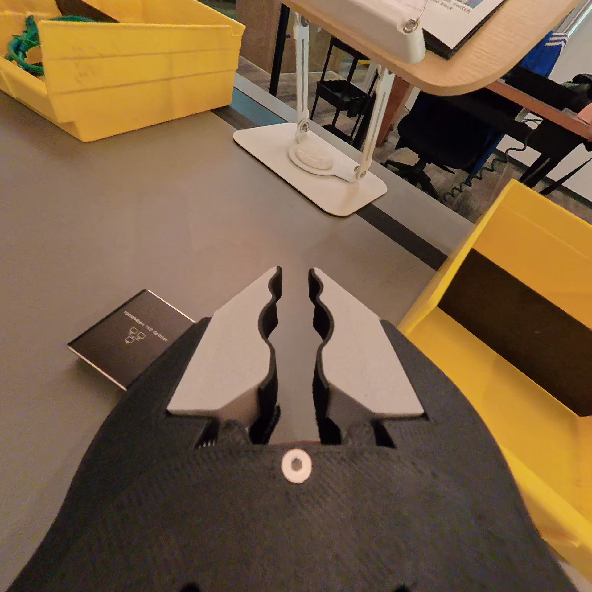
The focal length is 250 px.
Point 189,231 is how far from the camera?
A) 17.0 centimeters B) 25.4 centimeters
B) 25.4 centimeters
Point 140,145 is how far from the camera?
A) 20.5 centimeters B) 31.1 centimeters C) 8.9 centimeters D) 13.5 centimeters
B) 31.1 centimeters
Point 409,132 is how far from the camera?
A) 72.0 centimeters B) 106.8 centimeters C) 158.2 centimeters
C) 158.2 centimeters
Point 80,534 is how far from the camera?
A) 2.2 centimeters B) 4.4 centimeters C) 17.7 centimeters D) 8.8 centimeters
B) 4.4 centimeters
